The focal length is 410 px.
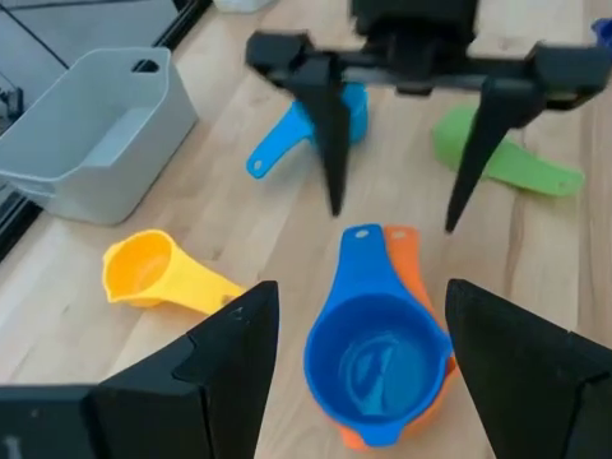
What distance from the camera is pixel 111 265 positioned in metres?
0.356

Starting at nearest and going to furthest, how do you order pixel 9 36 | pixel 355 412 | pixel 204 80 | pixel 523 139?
pixel 355 412 < pixel 523 139 < pixel 204 80 < pixel 9 36

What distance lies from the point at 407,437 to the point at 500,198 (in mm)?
196

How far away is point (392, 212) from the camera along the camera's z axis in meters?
0.347

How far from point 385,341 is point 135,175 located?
303 millimetres

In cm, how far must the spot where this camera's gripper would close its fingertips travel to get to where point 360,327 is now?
16.2

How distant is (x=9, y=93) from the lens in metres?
2.572

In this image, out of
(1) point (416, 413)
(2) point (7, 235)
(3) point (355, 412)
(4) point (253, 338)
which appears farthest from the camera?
(2) point (7, 235)

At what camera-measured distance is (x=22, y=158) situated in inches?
17.56

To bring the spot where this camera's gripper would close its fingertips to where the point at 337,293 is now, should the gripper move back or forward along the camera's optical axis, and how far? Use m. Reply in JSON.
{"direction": "forward", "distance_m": 0.149}

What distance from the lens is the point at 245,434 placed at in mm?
79

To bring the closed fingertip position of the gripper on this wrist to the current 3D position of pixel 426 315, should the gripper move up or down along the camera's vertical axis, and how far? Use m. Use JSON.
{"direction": "down", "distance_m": 0.029}

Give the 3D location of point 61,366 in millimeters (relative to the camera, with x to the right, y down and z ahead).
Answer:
(-202, 114, 349)

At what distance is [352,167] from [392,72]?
17.3cm

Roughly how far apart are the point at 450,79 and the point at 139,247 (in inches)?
11.26

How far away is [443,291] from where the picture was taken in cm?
29.4

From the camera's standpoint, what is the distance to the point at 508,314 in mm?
81

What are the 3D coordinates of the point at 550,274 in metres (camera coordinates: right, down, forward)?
(0.171, 0.032, 0.279)

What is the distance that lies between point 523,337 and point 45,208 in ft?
1.623

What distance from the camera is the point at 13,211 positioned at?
462 millimetres

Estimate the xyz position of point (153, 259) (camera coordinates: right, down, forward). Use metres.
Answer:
(-0.135, 0.027, 0.373)

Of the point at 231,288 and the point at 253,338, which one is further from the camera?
the point at 231,288

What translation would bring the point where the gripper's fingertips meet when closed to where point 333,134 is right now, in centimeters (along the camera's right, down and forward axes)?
(0.0, -7.3, 12.0)

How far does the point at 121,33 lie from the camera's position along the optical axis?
108.69 inches

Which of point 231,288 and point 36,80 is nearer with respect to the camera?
point 231,288

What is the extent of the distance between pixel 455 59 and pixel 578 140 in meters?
0.198

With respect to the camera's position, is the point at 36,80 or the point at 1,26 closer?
the point at 36,80
